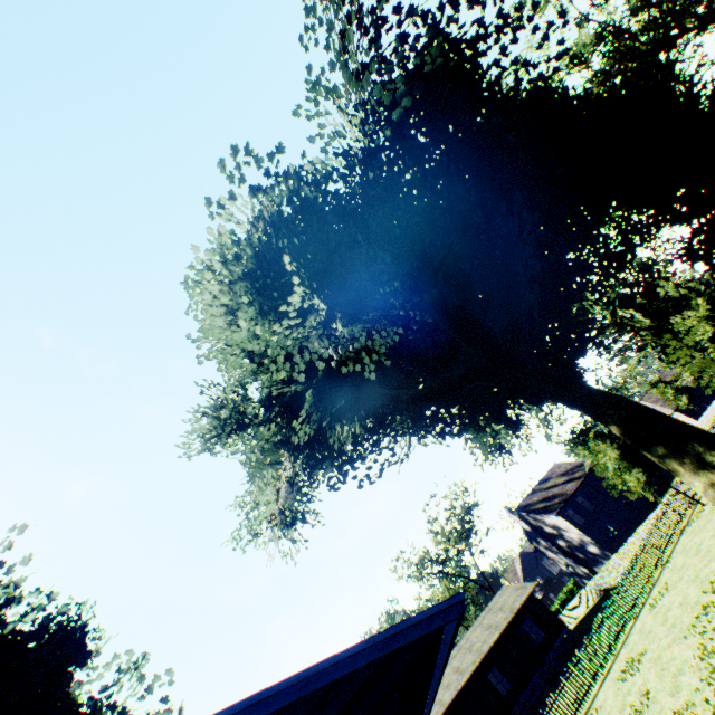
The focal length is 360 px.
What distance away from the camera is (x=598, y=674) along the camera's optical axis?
58.4ft

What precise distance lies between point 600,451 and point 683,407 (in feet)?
127

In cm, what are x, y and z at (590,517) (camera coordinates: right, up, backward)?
(2777, -1911, -4262)

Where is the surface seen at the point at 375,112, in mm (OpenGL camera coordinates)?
(915, 12175, -17750)

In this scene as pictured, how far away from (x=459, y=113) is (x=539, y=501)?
47.8 metres

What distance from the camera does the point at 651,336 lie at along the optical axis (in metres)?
11.3

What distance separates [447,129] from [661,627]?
24.5 m

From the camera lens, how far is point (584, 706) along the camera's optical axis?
17.1m

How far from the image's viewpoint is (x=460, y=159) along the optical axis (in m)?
19.1

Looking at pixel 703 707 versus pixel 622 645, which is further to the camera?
pixel 622 645

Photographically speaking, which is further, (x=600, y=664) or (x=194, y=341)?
(x=194, y=341)

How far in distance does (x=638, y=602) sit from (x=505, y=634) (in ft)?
49.5

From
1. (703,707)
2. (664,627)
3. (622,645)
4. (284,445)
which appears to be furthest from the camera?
(284,445)

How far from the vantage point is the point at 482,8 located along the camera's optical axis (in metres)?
13.0

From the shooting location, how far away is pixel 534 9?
13.6m

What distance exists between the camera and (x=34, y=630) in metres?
13.8

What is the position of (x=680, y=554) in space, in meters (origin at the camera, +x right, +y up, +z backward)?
(17.05, -10.39, -18.84)

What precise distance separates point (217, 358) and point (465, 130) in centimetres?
2076

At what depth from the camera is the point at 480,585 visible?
51875 millimetres

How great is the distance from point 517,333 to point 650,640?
17.6 meters

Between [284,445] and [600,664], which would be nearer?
[600,664]

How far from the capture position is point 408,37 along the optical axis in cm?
1339

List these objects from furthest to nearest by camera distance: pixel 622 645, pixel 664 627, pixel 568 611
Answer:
pixel 568 611
pixel 622 645
pixel 664 627
